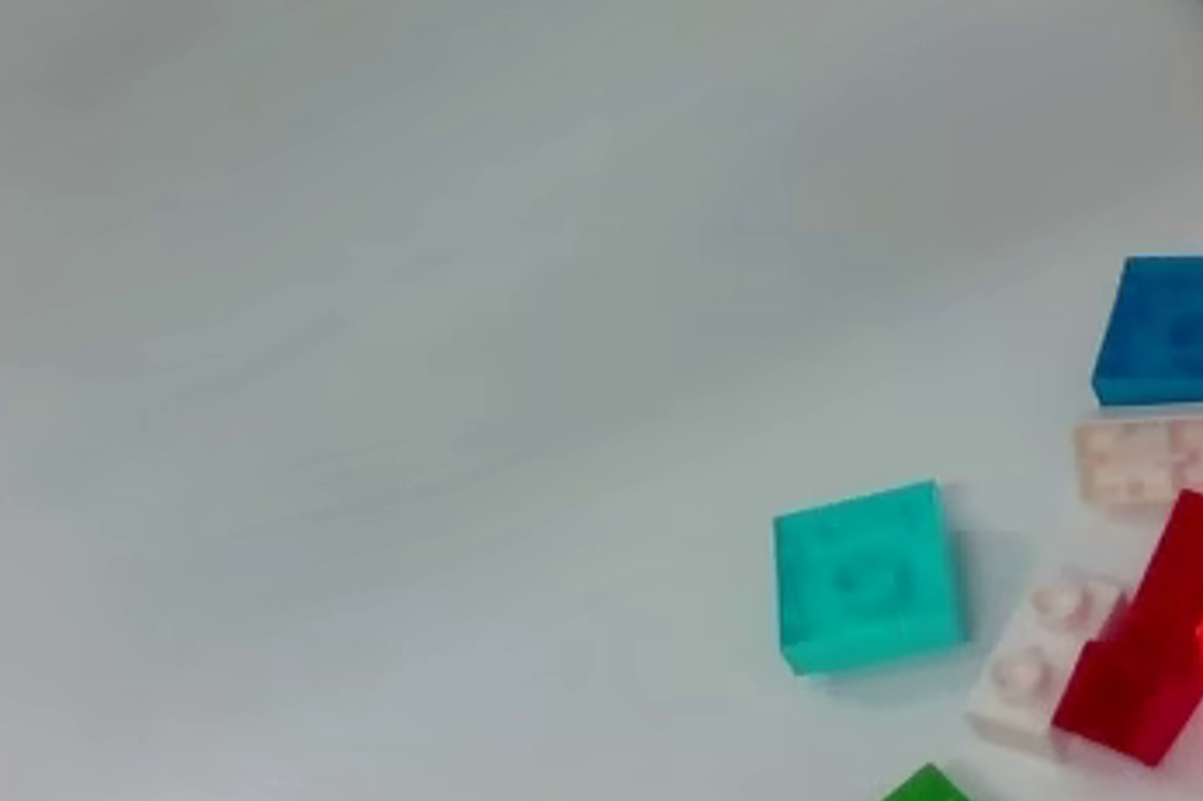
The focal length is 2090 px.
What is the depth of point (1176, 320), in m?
0.387
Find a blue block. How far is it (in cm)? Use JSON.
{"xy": [1197, 327], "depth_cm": 38.5}
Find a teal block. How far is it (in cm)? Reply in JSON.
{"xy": [868, 577], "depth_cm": 38.4}
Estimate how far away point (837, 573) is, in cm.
38.8
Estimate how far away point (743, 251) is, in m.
0.463
